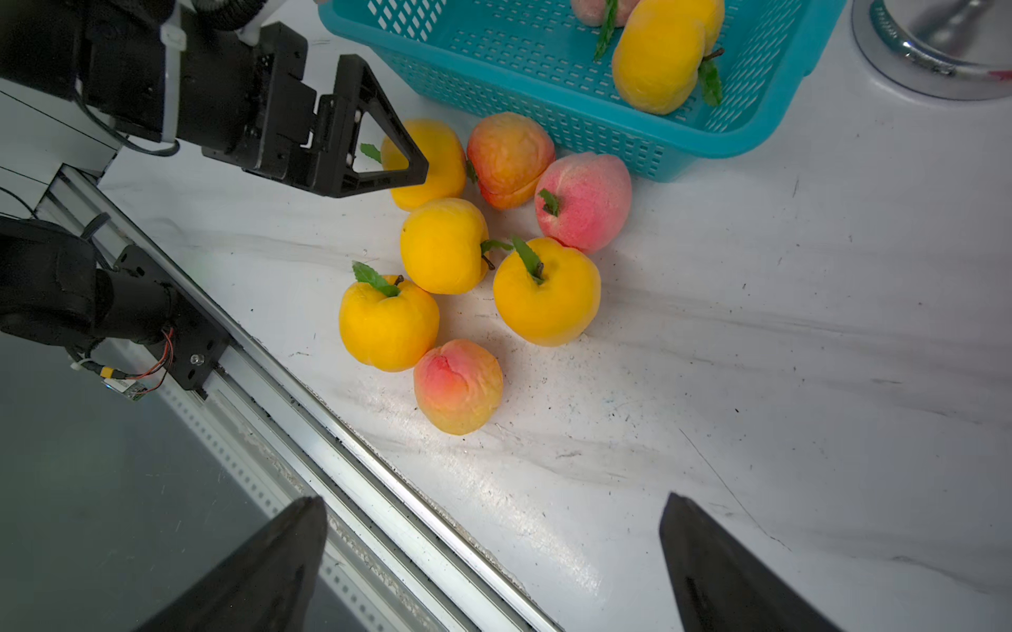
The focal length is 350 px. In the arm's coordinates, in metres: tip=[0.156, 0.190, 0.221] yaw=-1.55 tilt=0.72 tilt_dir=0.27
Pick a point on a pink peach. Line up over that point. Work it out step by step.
Pink peach: pixel (458, 374)
Where the gripper would land: (548, 443)
Error right in the picture ≈ -0.056 m
Error up in the picture ≈ 0.048 m
Picture right, in the arm's axes = (cos(yaw), sin(yaw)) = (cos(-1.55), sin(-1.55)) = (0.021, -1.000)
Picture up, in the arm's axes = (-sin(yaw), cos(yaw)) = (1.000, 0.021)
Move = error right * picture right + error up * picture up = -0.056 * (0.021, -1.000) + 0.048 * (1.000, 0.021) = (0.047, 0.057) m
Goal = tip + move = (0.156, 0.190) + (0.047, 0.057) = (0.203, 0.247) m
Length of the move = sqrt(0.047^2 + 0.057^2) = 0.074 m
Lined up before the move (within 0.02 m)? 0.074 >= 0.02, so no
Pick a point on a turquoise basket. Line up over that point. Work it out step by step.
Turquoise basket: pixel (490, 80)
Where the gripper would land: (548, 443)
Error right in the picture ≈ -0.025 m
Error up in the picture ≈ 0.232 m
Picture right, in the arm's axes = (cos(yaw), sin(yaw)) = (cos(-1.55), sin(-1.55)) = (0.021, -1.000)
Picture up, in the arm's axes = (-sin(yaw), cos(yaw)) = (1.000, 0.021)
Move = error right * picture right + error up * picture up = -0.025 * (0.021, -1.000) + 0.232 * (1.000, 0.021) = (0.231, 0.030) m
Goal = tip + move = (0.156, 0.190) + (0.231, 0.030) = (0.387, 0.220) m
Length of the move = sqrt(0.231^2 + 0.030^2) = 0.233 m
Lined up before the move (within 0.02 m)? 0.233 >= 0.02, so no
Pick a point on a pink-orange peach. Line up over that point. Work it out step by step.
Pink-orange peach: pixel (511, 148)
Where the gripper would land: (548, 443)
Error right in the picture ≈ -0.018 m
Error up in the picture ≈ 0.211 m
Picture right, in the arm's axes = (cos(yaw), sin(yaw)) = (cos(-1.55), sin(-1.55)) = (0.021, -1.000)
Picture up, in the arm's axes = (-sin(yaw), cos(yaw)) = (1.000, 0.021)
Move = error right * picture right + error up * picture up = -0.018 * (0.021, -1.000) + 0.211 * (1.000, 0.021) = (0.211, 0.022) m
Goal = tip + move = (0.156, 0.190) + (0.211, 0.022) = (0.367, 0.212) m
Length of the move = sqrt(0.211^2 + 0.022^2) = 0.212 m
Lined up before the move (within 0.02 m)? 0.212 >= 0.02, so no
